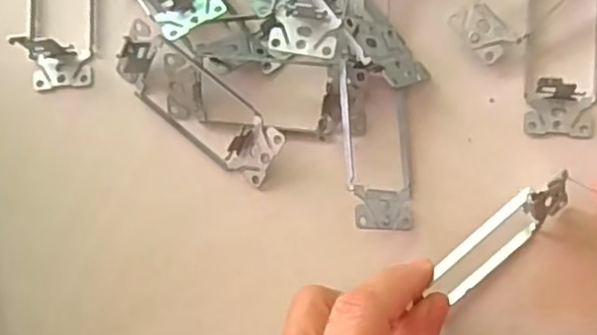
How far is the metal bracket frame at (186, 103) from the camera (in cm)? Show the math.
Edge pixels: (123, 42), (271, 166)
Real size ≈ 9.8 cm
Size in pixels = √((271 − 123)² + (166 − 42)²) = 193 px
Focal length ≈ 640 px
Depth = focal length × real size ÷ size in pixels = 640 × 9.8 ÷ 193 = 32.5 cm
